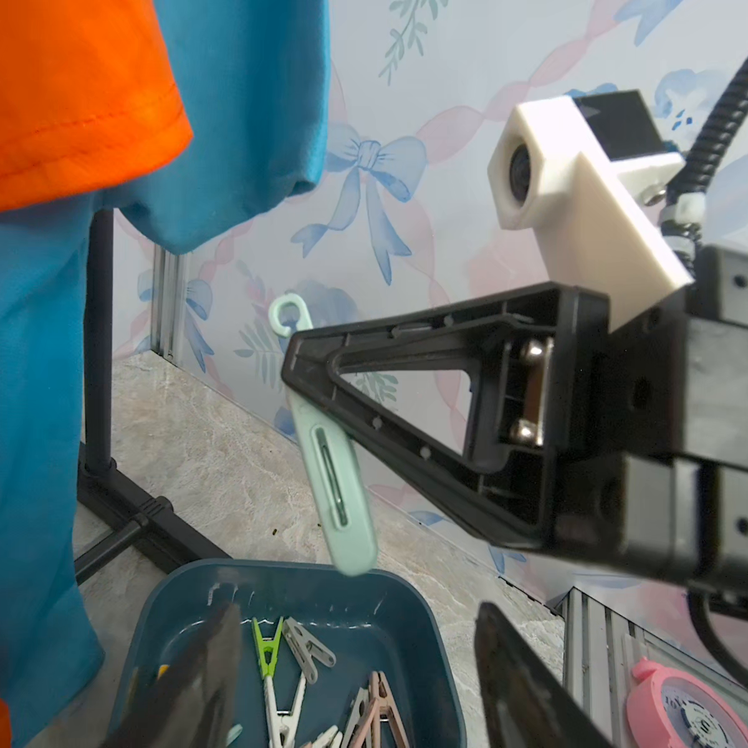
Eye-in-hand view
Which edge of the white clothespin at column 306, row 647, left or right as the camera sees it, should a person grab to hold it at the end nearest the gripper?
Right
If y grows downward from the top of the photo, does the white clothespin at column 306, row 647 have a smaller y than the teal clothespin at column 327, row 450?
No
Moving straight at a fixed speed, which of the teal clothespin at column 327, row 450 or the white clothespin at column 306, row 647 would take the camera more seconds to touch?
The white clothespin
